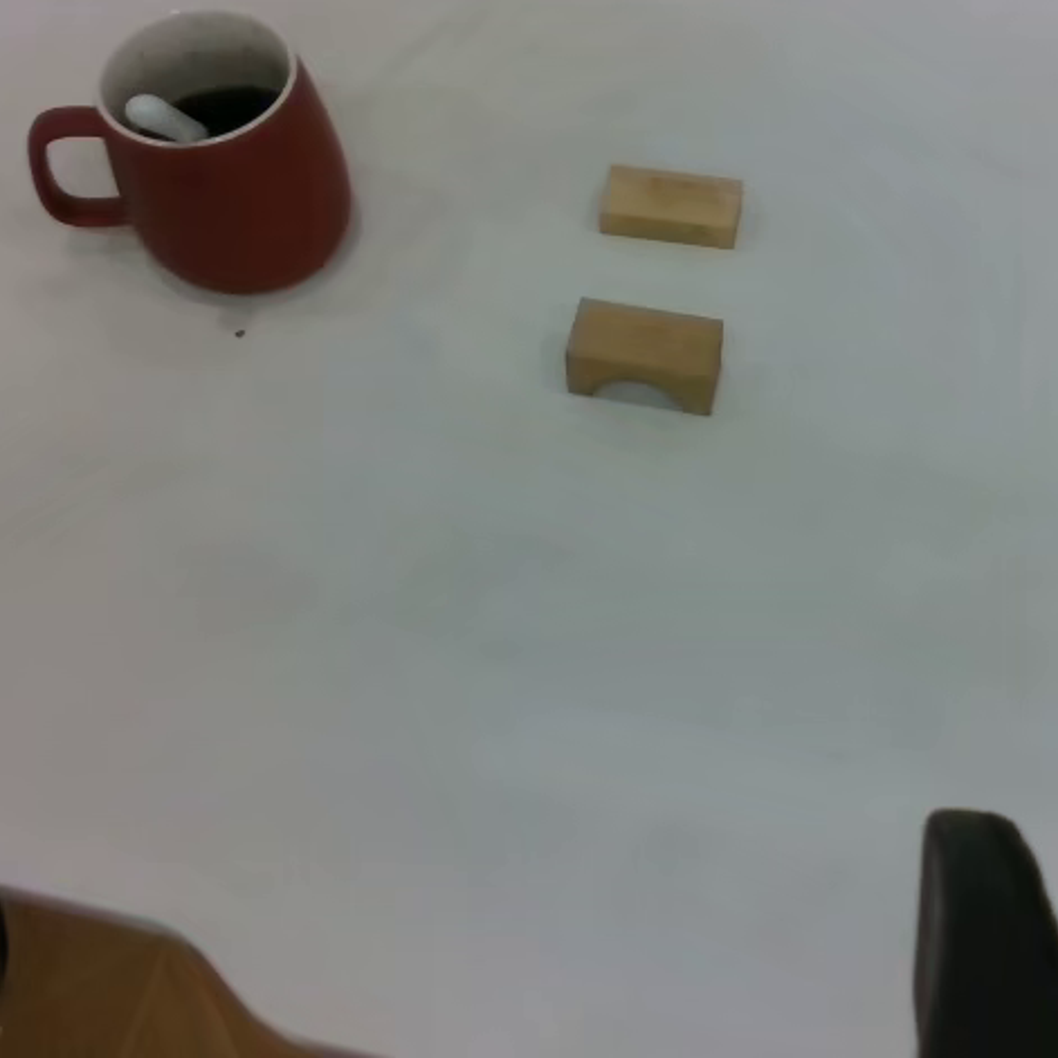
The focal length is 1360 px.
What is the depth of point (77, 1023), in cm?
127.4
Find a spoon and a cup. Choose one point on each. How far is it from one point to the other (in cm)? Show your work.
Spoon: at (165, 120), depth ≈ 55.3 cm
Cup: at (225, 183), depth ≈ 53.8 cm
Offset in the image plane ≈ 4.1 cm
Depth offset = 55.3 - 53.8 = 1.5 cm
Distance = √(offset in the image plane² + depth offset²) = √(4.1² + 1.5²) = 4.4 cm
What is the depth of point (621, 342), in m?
0.544
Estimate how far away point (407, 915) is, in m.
0.461
